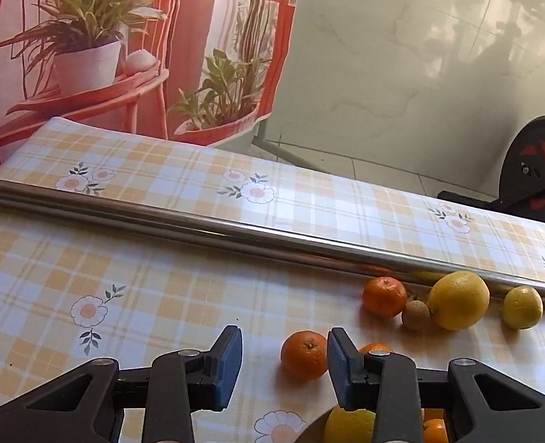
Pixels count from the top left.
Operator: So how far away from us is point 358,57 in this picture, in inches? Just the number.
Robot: 51.0
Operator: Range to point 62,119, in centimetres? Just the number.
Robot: 51.5
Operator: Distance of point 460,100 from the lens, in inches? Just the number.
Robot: 53.7
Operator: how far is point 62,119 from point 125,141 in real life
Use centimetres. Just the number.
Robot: 13.0
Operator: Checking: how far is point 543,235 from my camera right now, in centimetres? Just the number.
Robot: 52.2
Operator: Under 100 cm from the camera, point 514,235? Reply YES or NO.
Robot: YES
